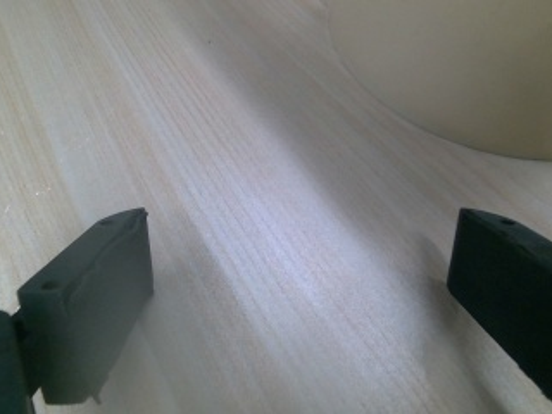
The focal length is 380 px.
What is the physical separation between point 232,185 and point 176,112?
3.7 centimetres

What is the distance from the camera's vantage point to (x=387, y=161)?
12.3 cm

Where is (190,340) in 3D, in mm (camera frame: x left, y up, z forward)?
(22, -34, 95)

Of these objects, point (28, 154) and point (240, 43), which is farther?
point (240, 43)

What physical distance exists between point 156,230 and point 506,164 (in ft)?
0.370

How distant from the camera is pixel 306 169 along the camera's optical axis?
0.396 ft

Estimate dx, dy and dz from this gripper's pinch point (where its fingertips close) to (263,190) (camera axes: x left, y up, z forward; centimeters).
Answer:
(1.0, 1.4, 0.4)

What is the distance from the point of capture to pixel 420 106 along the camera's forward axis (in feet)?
0.405

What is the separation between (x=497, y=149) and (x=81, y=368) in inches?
5.07

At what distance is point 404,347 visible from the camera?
0.313ft

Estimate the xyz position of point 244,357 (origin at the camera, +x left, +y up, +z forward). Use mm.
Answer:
(8, -38, 93)

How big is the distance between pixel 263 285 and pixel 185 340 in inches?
0.97

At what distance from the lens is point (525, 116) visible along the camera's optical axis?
109 mm

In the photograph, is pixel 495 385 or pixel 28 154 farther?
pixel 28 154

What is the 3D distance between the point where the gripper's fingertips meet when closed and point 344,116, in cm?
4.8

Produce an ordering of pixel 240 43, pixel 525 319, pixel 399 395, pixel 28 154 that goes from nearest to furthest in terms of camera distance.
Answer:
pixel 525 319 → pixel 399 395 → pixel 28 154 → pixel 240 43

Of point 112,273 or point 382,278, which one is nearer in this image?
point 112,273

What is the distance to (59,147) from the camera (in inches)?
4.88

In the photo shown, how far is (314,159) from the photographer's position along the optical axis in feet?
0.402

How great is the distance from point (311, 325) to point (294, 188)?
0.136 ft

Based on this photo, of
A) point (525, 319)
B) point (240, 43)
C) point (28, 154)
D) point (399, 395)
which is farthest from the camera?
point (240, 43)

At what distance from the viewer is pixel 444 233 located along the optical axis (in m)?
0.111

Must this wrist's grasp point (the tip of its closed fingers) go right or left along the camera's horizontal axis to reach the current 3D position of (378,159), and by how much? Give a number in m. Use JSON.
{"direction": "right", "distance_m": 0.027}

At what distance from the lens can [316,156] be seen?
123 mm

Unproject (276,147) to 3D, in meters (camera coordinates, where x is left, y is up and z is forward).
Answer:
(0.000, 0.020, 0.125)

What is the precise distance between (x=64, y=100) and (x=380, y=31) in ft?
0.369

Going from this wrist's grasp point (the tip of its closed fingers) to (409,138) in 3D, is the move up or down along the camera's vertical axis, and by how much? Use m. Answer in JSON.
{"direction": "up", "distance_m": 0.031}
